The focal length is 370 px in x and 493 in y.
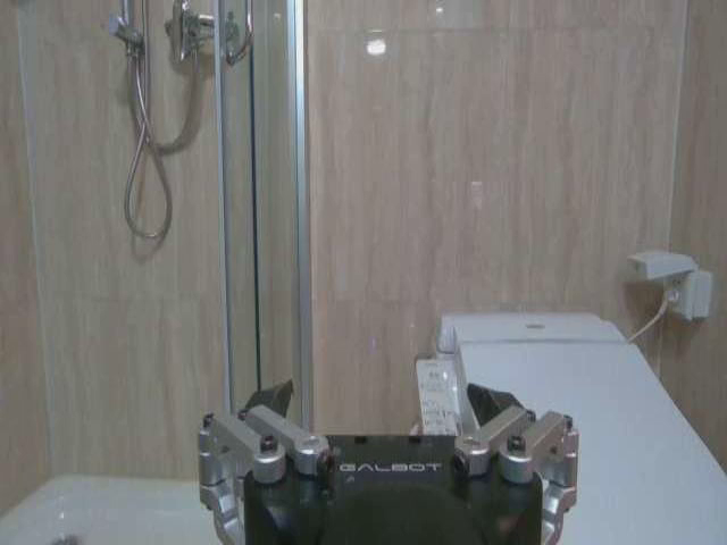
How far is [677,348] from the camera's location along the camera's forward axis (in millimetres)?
1042

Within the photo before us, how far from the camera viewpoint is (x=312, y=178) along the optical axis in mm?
1112

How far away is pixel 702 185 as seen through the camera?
0.99 meters

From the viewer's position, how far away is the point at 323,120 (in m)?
1.10

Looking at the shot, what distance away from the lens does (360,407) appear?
110.5cm

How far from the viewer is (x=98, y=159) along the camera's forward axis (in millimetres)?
1119

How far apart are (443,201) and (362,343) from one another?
401 millimetres

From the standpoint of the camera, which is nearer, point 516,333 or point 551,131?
point 516,333

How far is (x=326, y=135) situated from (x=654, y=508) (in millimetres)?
971

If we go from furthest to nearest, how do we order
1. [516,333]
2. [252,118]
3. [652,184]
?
[652,184]
[516,333]
[252,118]

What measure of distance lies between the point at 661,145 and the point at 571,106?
27.0 cm

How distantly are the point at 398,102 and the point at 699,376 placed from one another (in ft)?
3.37

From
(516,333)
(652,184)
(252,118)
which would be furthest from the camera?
(652,184)

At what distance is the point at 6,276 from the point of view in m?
1.07

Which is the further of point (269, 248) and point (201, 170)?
point (201, 170)

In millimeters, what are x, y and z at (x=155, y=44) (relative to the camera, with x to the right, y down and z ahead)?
(-629, -524, 1090)

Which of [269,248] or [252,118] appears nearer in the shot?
[252,118]

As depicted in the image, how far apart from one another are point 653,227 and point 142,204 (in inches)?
59.91

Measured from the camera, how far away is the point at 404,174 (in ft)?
3.60

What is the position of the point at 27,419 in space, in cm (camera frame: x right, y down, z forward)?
(-103.1, 32.3, 111.8)

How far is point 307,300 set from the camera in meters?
1.10

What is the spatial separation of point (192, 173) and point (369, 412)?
0.76m

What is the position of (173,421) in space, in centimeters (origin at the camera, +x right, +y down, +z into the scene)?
(-61.0, 34.1, 116.1)
